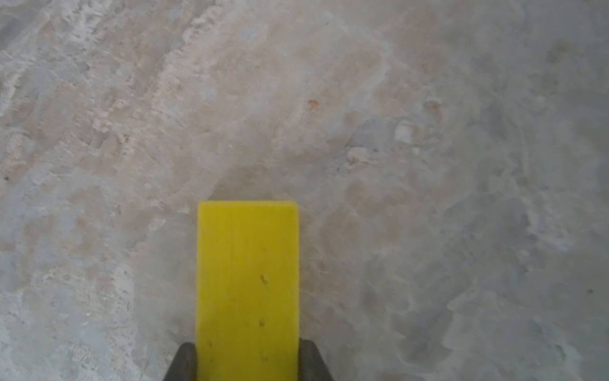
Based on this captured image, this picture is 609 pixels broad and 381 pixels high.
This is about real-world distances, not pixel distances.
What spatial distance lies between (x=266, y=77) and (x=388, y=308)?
82mm

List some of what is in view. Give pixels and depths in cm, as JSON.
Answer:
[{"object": "bright yellow block", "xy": [247, 266], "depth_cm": 8.6}]

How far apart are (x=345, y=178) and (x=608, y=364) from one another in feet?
0.31

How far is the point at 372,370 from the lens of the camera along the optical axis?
0.11 metres

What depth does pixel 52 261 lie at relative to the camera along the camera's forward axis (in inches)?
3.77

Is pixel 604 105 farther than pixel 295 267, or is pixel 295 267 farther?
pixel 604 105

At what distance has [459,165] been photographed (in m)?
0.12

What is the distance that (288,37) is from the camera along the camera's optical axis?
0.363 feet

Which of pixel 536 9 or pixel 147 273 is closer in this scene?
pixel 147 273

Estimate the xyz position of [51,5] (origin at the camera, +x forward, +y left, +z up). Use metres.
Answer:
(0.099, 0.092, 0.063)

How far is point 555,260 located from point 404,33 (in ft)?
0.27

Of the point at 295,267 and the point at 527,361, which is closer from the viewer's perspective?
the point at 295,267

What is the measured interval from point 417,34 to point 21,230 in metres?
0.15

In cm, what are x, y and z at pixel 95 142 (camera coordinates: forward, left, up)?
(10.0, 7.3, 1.5)

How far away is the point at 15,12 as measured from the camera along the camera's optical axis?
0.317 ft

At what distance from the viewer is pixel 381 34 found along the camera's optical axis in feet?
0.38

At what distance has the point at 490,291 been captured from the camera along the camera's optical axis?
0.12 m

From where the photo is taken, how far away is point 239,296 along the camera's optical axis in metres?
0.09
